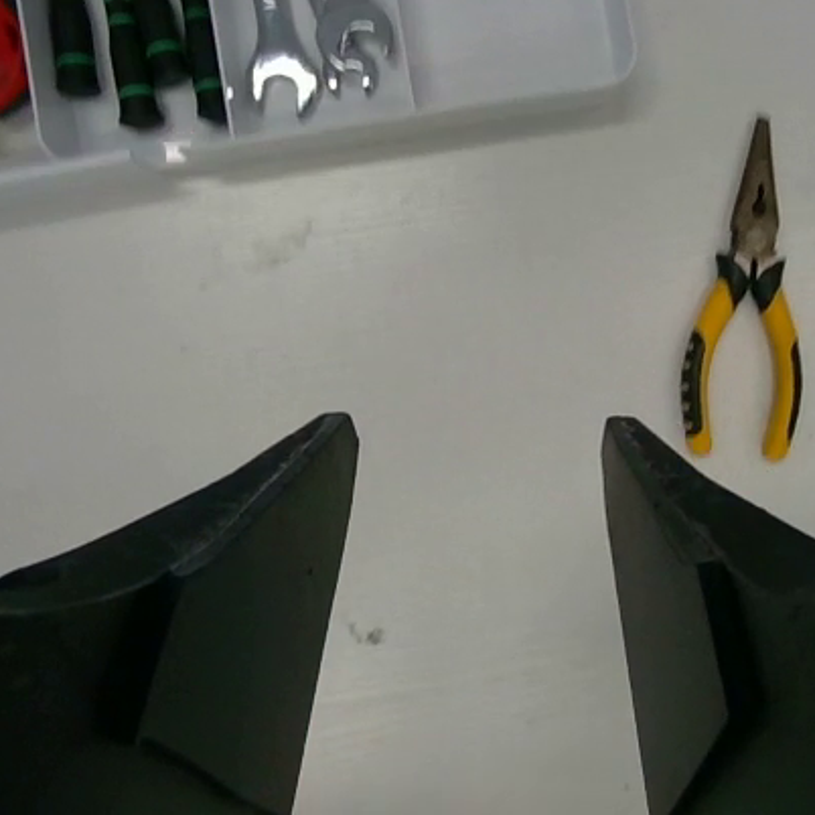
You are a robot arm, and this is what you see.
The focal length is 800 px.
Held up as a printed transparency and seen from its reverse side, which side of the silver wrench near (278,55) would the yellow pliers near (751,268) be on, left or right?
Answer:
left
After turning the image a quarter turn counterclockwise, would the silver wrench near (278,55) sit above or below the yellow pliers near (751,268)?
Answer:
below
